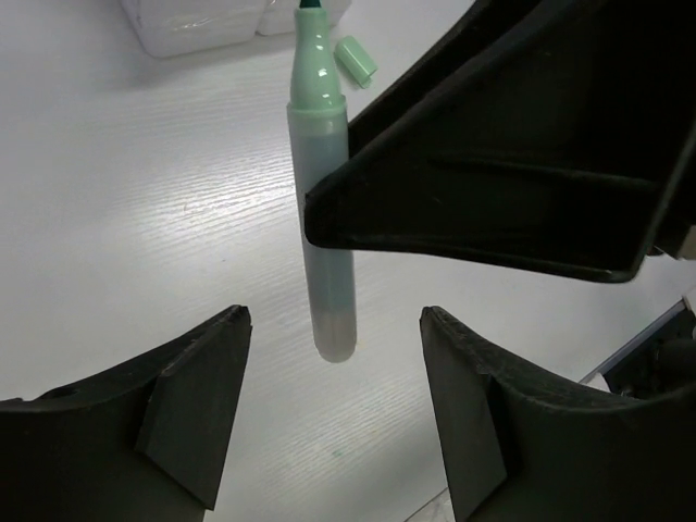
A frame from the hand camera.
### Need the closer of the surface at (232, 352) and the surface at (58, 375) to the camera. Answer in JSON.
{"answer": "surface at (232, 352)"}

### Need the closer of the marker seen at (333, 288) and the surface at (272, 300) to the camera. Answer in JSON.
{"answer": "marker seen at (333, 288)"}

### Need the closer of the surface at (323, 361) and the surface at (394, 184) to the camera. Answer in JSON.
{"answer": "surface at (394, 184)"}

